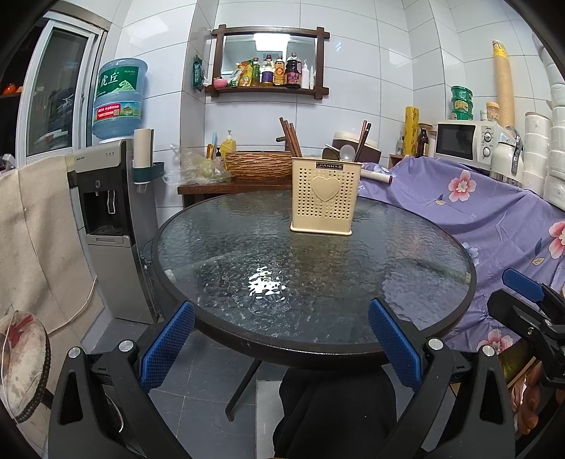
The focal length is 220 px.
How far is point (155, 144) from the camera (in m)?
0.875
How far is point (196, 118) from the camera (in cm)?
104.7
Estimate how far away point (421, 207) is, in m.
0.797
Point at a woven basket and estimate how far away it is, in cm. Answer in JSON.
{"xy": [254, 166], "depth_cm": 94.8}
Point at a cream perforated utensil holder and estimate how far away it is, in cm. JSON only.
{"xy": [324, 185], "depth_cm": 41.5}
